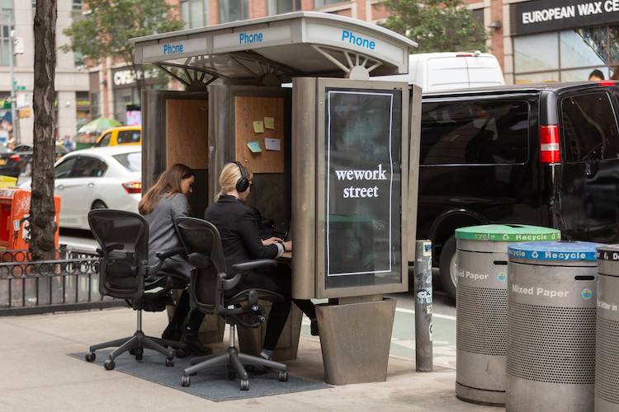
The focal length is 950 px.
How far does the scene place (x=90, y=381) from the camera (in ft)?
22.5

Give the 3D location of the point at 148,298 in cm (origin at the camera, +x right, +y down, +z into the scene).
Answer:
(-126, 73, 748)

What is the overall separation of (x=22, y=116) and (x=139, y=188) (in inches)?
1789

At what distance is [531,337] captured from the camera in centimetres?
541

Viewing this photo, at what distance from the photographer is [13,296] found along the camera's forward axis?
10047 mm

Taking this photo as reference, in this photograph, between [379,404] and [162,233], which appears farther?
[162,233]

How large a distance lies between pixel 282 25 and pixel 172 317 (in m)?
2.96

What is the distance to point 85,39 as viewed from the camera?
37.9m

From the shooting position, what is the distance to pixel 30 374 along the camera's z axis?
7.12 meters

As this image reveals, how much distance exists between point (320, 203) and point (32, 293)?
4630 millimetres

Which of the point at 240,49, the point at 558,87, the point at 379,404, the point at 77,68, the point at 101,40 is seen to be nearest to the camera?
the point at 379,404

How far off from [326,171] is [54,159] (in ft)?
16.1

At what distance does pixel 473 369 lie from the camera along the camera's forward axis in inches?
244

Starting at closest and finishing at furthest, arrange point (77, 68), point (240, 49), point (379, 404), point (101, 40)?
1. point (379, 404)
2. point (240, 49)
3. point (101, 40)
4. point (77, 68)

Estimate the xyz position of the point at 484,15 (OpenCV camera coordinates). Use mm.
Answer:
(4963, -5406, 26922)

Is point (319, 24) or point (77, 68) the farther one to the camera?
point (77, 68)

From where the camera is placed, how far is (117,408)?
6.08m

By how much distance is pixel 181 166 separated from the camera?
26.0 ft

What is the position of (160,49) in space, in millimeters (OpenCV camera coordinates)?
(-1294, -1366, 8266)

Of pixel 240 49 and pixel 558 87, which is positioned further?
pixel 558 87

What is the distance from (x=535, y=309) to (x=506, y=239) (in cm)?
78

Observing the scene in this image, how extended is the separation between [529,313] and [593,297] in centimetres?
36

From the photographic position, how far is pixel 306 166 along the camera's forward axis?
665 cm
